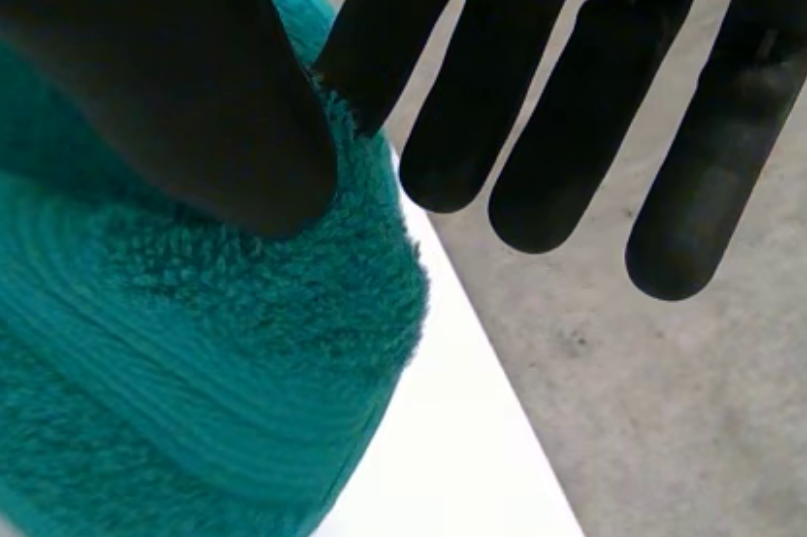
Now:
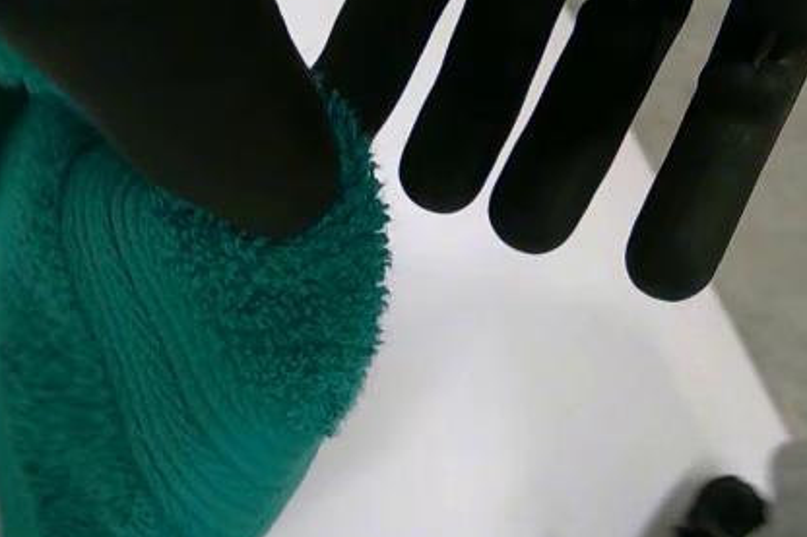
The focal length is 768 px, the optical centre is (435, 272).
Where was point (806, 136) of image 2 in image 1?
[667, 389]
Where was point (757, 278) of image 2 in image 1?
[628, 528]
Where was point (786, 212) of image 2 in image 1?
[653, 462]
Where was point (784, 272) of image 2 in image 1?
[654, 524]
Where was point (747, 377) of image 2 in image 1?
out of view
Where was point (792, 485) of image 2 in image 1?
out of view
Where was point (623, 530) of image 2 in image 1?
out of view
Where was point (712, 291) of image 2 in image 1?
out of view
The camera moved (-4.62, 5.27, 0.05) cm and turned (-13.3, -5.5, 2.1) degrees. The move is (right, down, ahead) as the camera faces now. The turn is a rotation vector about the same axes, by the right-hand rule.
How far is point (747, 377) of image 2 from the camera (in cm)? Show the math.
In image 1: out of view, so can't triangulate
Estimated depth ≈ 64.9 cm
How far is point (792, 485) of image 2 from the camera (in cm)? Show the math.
In image 1: out of view, so can't triangulate
Estimated depth ≈ 34.9 cm
